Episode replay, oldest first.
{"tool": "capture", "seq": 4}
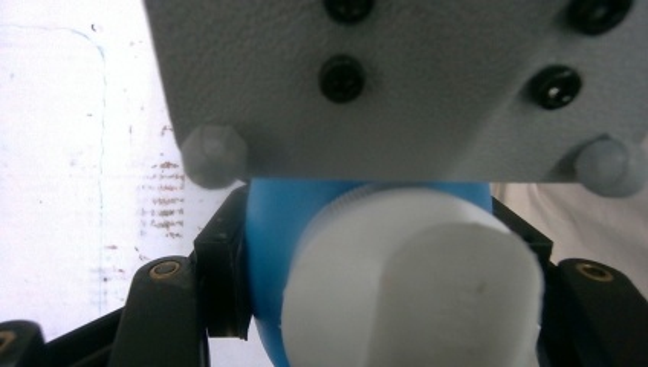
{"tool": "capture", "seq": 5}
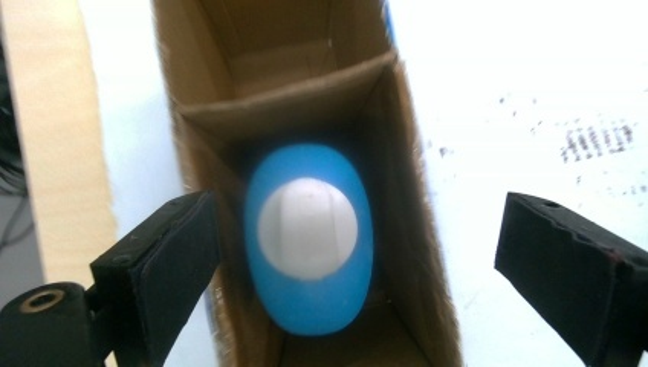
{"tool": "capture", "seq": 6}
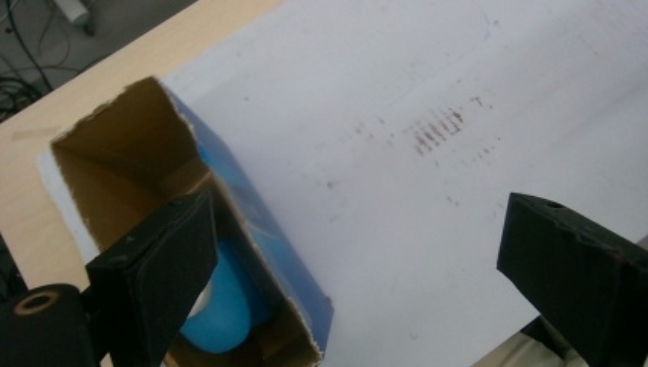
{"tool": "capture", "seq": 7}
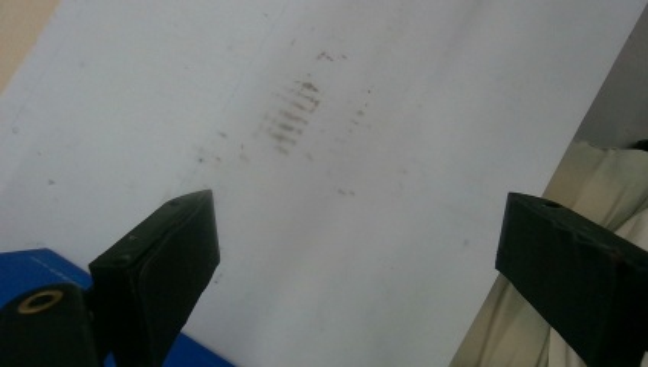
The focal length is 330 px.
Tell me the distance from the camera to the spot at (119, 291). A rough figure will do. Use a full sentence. Looking through the camera, the spot at (119, 291) is about 60 mm away.
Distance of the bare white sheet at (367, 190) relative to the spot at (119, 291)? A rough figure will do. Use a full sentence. The direct distance between the spot at (119, 291) and the bare white sheet at (367, 190) works out to 260 mm.
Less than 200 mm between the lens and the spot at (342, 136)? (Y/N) N
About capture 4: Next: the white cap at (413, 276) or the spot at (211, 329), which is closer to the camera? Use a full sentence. In the depth comparison of the white cap at (413, 276) and the spot at (211, 329), the closer one is the white cap at (413, 276).
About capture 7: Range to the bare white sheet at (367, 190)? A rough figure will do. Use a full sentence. The bare white sheet at (367, 190) lies at roughly 308 mm from the camera.
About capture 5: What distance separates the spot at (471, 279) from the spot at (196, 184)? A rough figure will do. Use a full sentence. The 3D distance between the spot at (471, 279) and the spot at (196, 184) comes to 260 mm.
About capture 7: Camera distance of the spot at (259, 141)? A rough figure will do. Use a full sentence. The spot at (259, 141) has a depth from the camera of 315 mm.
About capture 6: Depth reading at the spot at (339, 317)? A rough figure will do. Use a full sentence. The spot at (339, 317) is at a depth of 375 mm.
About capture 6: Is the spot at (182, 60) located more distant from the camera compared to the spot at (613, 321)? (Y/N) Y
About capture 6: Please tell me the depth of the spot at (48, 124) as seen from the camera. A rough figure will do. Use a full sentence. The camera sees the spot at (48, 124) at a depth of 430 mm.
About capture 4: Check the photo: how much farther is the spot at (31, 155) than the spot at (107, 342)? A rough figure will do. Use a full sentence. Seen from the camera, the spot at (31, 155) lies further off than the spot at (107, 342) by about 239 mm.
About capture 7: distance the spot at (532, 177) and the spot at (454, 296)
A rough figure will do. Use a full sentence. The Euclidean distance from the spot at (532, 177) to the spot at (454, 296) measures 130 mm.
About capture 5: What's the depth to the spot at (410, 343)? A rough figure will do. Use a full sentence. The depth of the spot at (410, 343) is 198 mm.
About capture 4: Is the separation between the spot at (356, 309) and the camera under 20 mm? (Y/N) N
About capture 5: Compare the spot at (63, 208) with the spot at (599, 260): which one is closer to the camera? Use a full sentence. Of the spot at (599, 260) and the spot at (63, 208), the one nearer the lens is the spot at (599, 260).
